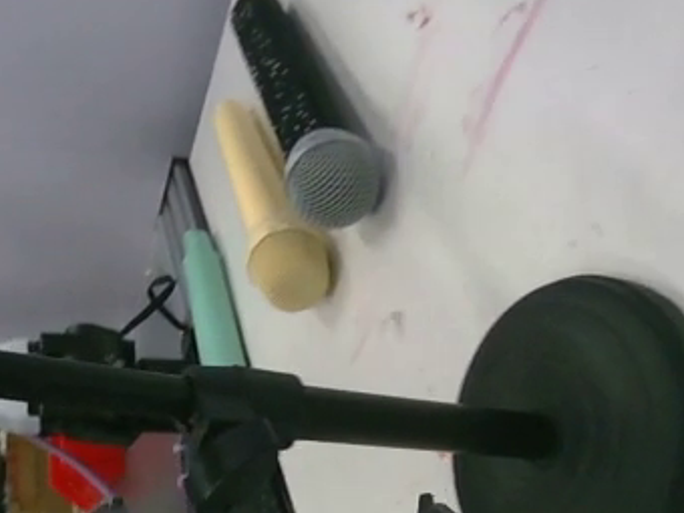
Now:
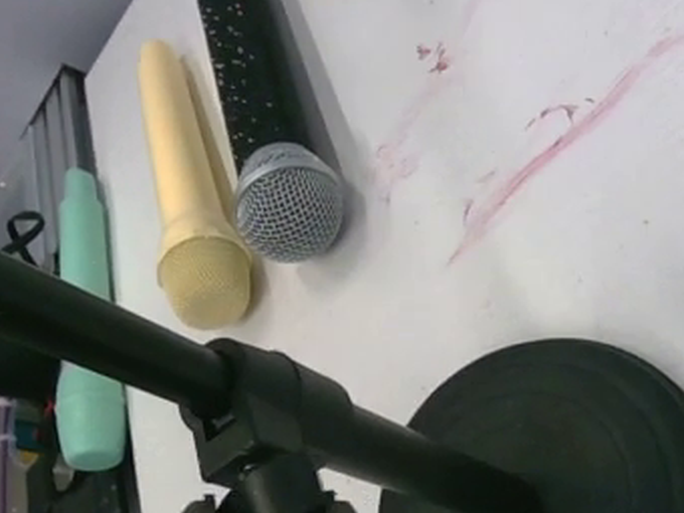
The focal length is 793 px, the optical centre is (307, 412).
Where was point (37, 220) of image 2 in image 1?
[169, 281]
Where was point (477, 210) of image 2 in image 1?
[473, 121]
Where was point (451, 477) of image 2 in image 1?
moved
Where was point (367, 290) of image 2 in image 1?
[410, 227]
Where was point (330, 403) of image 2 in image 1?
moved
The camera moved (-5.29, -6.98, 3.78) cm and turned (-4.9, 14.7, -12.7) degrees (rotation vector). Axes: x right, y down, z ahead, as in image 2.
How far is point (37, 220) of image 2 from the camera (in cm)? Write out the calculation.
In image 1: (169, 281)
Lens distortion: small
Corrected for the turn = (169, 281) rotated by (4.9, -14.7, 12.7) degrees = (-14, 143)
Shift in y = 143 - 220 = -77 px
Pixels from centre = 143 - 412 = -269 px
Depth = (focal length * move down - pixels from centre * move ahead) / shift = (793 * (-6.98) - (-269) * 3.78) / (-77) = (-5535.14 - (-1016.82)) / (-77) = -4518.32 / (-77) = 58.7 cm
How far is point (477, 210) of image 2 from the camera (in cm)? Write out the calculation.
In image 1: (473, 121)
Lens distortion: small
Corrected for the turn = (473, 121) rotated by (4.9, -14.7, 12.7) degrees = (338, 74)
Shift in x = 338 - 477 = -139 px
Pixels from centre = 338 - 307 = 31 px
Depth = (focal length * move right - pixels from centre * move ahead) / shift = (793 * (-5.29) - 31 * 3.78) / (-139) = (-4194.97 - 117.18) / (-139) = -4312.15 / (-139) = 31.0 cm
